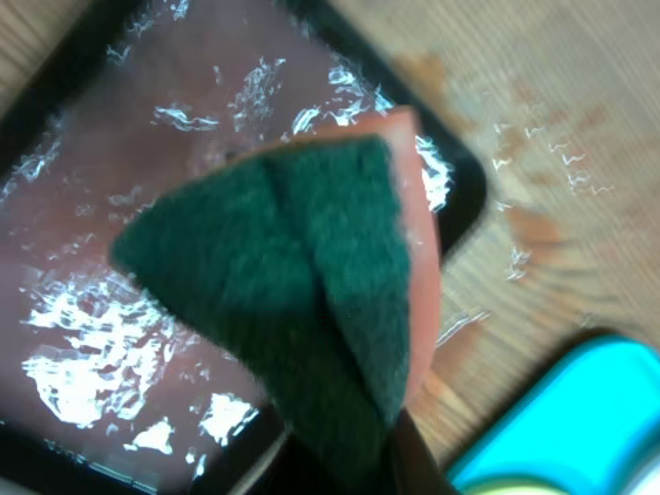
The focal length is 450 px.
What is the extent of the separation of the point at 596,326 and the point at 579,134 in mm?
134

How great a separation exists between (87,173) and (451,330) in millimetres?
220

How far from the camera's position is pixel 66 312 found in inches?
9.14

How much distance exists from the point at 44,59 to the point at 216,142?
0.261ft

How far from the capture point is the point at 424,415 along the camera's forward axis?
0.295 metres

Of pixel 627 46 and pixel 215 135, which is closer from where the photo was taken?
pixel 215 135

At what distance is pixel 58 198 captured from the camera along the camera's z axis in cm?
21.6

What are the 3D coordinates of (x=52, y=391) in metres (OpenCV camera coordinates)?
(-0.147, 0.076, 0.243)

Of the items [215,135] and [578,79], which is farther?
[578,79]

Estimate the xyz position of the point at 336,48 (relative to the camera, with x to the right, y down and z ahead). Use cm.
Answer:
(0.3, -9.7, 21.9)

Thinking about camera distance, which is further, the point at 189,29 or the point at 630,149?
the point at 630,149

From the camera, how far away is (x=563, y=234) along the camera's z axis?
0.896 feet

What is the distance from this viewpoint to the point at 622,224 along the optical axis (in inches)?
10.96

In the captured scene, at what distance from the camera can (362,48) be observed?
0.726 ft

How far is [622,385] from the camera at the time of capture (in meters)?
0.313

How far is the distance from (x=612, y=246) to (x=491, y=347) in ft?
0.338

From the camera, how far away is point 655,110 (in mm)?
259
